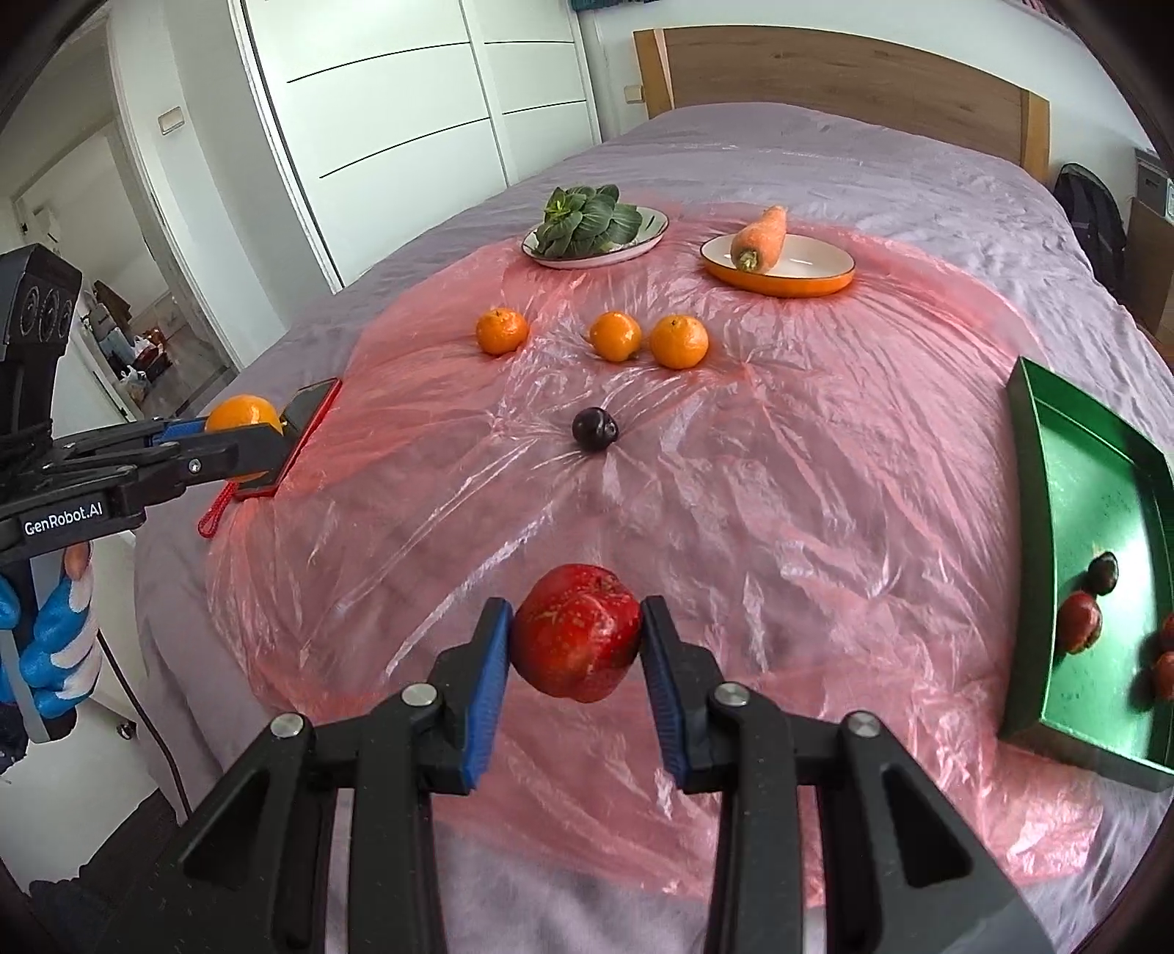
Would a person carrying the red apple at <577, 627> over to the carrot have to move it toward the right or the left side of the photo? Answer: right
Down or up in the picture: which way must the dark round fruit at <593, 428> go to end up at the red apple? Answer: down
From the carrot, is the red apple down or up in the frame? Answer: down
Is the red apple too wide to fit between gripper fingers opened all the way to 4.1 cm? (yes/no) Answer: no
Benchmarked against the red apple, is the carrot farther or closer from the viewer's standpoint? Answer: farther
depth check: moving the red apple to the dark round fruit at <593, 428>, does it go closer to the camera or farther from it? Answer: farther
